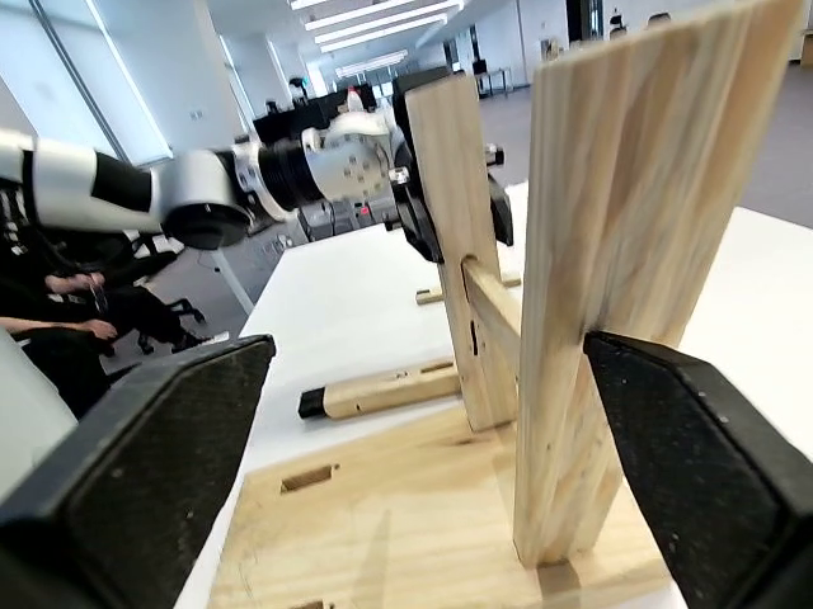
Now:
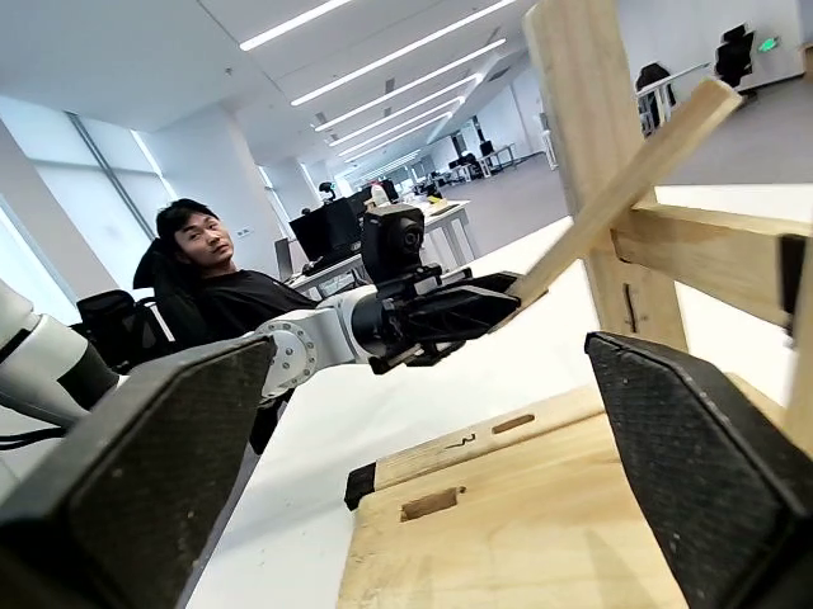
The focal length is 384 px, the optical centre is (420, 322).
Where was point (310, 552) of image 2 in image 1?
[266, 446]
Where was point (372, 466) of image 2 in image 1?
[322, 389]
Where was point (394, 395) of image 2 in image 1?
[347, 328]
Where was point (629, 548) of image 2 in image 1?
[490, 461]
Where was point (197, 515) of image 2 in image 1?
on the gripper
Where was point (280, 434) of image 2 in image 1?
hidden
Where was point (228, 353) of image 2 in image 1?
on the gripper
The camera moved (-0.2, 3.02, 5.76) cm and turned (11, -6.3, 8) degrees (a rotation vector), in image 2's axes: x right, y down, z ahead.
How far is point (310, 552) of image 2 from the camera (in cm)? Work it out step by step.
In image 1: (266, 446)
Lens distortion: small
Without the rotation = (266, 446) rotated by (-11, 6.3, -8) degrees = (326, 547)
Parallax in x = 326 − 310 = 16 px
Pixels from centre = 326 − 420 = -94 px
Depth = (focal length × move right − pixels from centre × move ahead) / parallax = (384 × (-0.2) − (-94) × 5.76) / 16 = (-76.8 − (-541.44)) / 16 = 464.64 / 16 = 29.0 cm
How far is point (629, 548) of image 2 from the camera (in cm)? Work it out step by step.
In image 1: (490, 461)
Lens distortion: small
Without the rotation = (490, 461) rotated by (-11, 6.3, -8) degrees = (571, 542)
Parallax in x = 571 − 629 = -58 px
Pixels from centre = 571 − 420 = 151 px
Depth = (focal length × move right − pixels from centre × move ahead) / parallax = (384 × (-0.2) − 151 × 5.76) / (-58) = (-76.8 − 869.76) / (-58) = -946.56 / (-58) = 16.3 cm
